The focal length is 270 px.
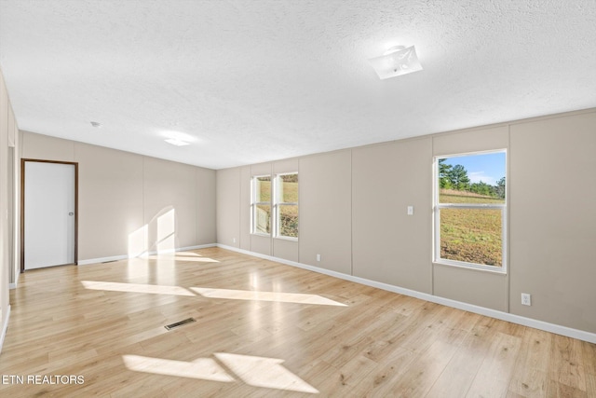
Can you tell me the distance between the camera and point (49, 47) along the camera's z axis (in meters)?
2.24

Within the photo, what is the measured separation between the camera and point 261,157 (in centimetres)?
593

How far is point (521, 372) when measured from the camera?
2.18 m

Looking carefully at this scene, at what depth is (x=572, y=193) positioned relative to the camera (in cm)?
274

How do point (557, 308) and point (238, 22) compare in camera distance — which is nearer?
point (238, 22)

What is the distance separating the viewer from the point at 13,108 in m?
3.83

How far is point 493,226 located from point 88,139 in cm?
720

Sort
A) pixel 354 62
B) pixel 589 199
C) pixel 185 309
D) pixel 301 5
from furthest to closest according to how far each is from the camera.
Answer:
pixel 185 309, pixel 589 199, pixel 354 62, pixel 301 5

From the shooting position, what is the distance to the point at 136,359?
2.34m

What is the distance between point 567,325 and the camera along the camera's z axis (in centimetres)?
274

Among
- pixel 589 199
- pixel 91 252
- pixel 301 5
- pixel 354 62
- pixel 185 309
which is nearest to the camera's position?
pixel 301 5

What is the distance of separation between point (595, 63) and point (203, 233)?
7.88 meters

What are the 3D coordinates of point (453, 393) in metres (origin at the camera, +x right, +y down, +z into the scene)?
(1.14, 1.42, 1.94)

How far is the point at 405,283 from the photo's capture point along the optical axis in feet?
13.0

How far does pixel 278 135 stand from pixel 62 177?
4.75m

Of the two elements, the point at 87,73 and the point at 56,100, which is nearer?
the point at 87,73

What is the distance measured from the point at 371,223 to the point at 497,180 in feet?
5.92

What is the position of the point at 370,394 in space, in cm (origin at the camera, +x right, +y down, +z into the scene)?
(52, 141, 193)

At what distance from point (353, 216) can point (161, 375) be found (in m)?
3.46

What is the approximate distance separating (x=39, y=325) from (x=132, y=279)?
177cm

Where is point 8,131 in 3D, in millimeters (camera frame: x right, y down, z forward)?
(-3614, -838, 3340)

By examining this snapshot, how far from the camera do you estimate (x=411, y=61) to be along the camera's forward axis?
6.45 feet

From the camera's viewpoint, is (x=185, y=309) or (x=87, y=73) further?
(x=185, y=309)
